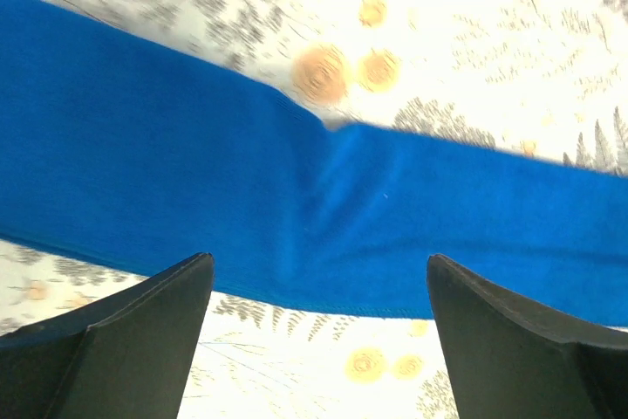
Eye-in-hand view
The blue towel seen at x=140, y=161 sits 0.16 m from the gripper's fingertips.
